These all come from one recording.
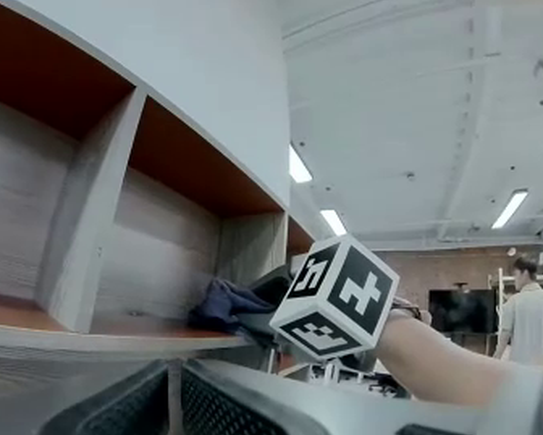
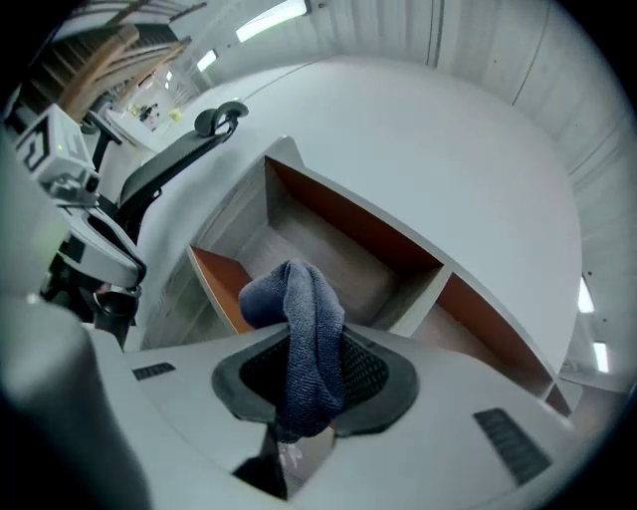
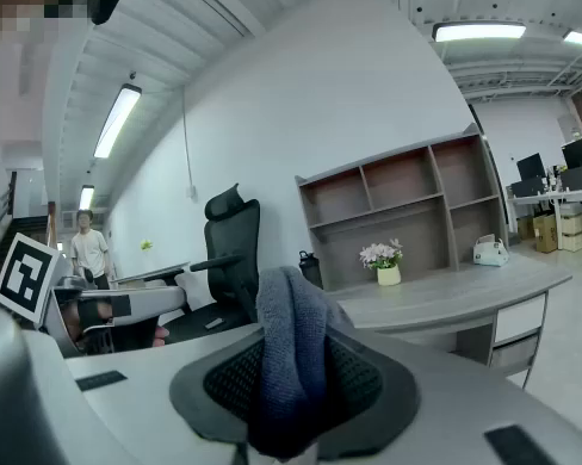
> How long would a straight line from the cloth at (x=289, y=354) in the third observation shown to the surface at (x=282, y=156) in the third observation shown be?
Straight line: 1.090 m.
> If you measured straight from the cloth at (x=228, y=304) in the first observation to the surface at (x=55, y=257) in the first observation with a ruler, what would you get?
About 0.214 m, straight-line.
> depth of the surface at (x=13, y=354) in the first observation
Roughly 0.123 m from the viewpoint.
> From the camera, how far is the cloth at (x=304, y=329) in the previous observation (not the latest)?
It's 0.088 m away.
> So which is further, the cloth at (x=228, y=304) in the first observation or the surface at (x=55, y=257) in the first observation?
The cloth at (x=228, y=304) in the first observation, by depth.
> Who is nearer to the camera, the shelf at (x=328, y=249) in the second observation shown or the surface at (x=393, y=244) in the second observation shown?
Should be the surface at (x=393, y=244) in the second observation shown.
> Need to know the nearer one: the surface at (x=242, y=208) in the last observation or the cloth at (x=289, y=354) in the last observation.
The cloth at (x=289, y=354) in the last observation is closer to the camera.
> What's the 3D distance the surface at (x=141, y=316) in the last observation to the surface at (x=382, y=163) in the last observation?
It's about 0.930 m.
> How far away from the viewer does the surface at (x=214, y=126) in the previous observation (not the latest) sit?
Approximately 0.336 m.
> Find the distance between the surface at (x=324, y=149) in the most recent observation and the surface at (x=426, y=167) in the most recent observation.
0.518 m
